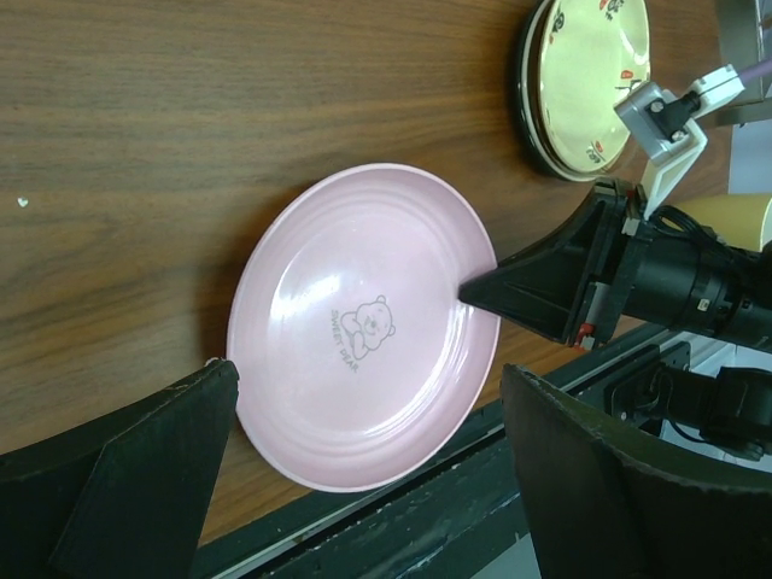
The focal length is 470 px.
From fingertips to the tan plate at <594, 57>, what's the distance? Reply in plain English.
14.3in from the fingertips.
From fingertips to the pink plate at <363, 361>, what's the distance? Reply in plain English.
6.2in from the fingertips.
